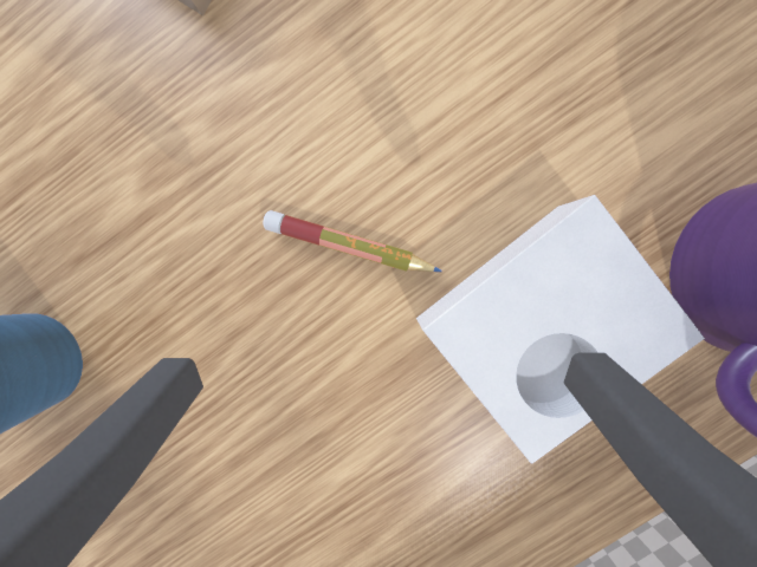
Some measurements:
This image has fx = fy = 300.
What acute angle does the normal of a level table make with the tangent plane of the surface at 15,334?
Around 6°
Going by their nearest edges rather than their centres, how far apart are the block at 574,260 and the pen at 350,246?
Around 12 mm
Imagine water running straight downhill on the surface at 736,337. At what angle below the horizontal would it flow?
Around 89°
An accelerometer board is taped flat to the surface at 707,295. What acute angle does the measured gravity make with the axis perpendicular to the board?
Around 90°
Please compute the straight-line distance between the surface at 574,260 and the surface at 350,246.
Around 101 mm
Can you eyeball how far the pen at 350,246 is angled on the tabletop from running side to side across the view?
Around 16°
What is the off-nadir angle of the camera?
Around 4°
